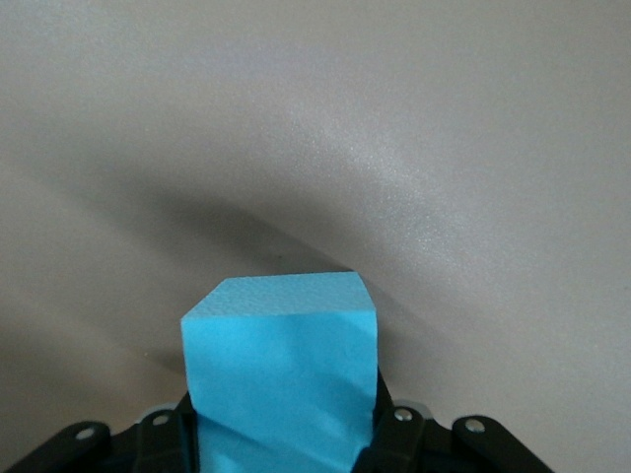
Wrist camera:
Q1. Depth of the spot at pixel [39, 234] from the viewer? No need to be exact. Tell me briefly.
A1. Maybe 0.17 m.

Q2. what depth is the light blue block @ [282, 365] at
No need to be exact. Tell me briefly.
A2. About 0.12 m from the camera.

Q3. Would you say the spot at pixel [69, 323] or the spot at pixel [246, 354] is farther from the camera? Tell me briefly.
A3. My answer is the spot at pixel [69, 323].

